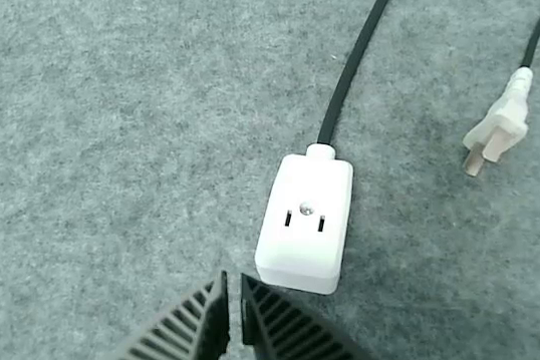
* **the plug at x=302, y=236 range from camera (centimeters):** 15.6
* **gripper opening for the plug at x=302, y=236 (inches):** 1.1
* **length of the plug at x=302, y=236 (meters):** 0.057
